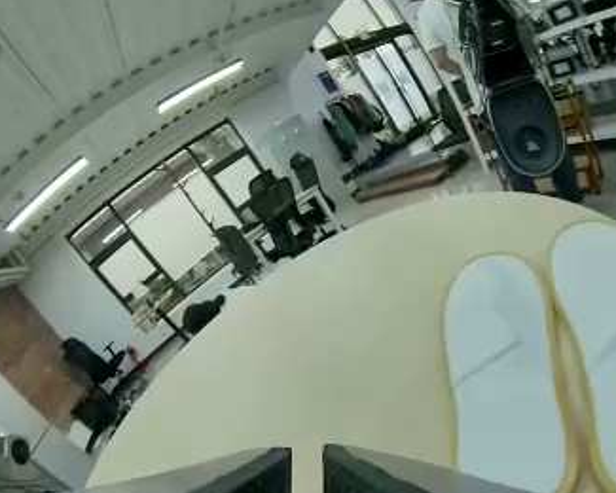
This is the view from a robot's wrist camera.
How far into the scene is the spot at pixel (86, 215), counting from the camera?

13.7 feet

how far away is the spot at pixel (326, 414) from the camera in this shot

0.9 feet

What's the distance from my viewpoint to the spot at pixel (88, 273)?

13.6 feet

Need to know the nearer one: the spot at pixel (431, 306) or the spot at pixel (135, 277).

The spot at pixel (431, 306)

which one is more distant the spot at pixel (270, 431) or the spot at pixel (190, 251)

The spot at pixel (190, 251)

